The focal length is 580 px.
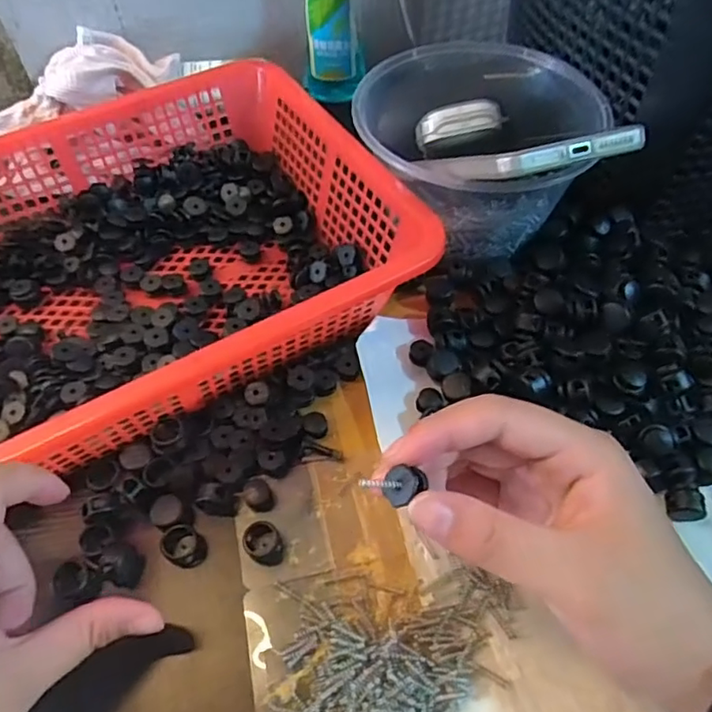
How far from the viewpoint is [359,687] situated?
23.3cm

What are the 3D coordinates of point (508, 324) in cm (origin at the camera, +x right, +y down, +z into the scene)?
(8.8, -1.8, 33.3)

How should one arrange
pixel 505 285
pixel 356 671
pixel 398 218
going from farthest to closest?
pixel 505 285
pixel 398 218
pixel 356 671

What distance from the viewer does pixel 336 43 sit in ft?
1.480

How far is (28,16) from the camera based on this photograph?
1.396ft

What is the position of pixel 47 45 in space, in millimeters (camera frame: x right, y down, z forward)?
(-236, -237, 440)

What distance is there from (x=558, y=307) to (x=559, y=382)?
0.141 feet

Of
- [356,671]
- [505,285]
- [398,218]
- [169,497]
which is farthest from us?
[505,285]

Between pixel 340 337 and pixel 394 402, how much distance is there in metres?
0.050

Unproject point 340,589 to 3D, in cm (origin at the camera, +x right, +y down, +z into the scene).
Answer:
(-0.7, 10.6, 26.2)

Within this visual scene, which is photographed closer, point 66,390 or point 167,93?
point 66,390

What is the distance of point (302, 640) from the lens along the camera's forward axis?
251 mm

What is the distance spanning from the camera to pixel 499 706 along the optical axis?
9.29 inches

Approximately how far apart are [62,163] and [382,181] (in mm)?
209

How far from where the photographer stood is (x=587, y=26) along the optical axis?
1.108 feet

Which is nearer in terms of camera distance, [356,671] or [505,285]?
[356,671]

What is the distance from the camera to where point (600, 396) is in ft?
1.003

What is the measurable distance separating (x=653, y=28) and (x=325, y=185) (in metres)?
0.194

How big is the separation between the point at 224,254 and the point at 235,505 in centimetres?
17.4

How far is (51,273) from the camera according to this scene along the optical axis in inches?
14.39

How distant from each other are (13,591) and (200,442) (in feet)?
0.334

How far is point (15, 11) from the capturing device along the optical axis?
0.423m

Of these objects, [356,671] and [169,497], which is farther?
[169,497]
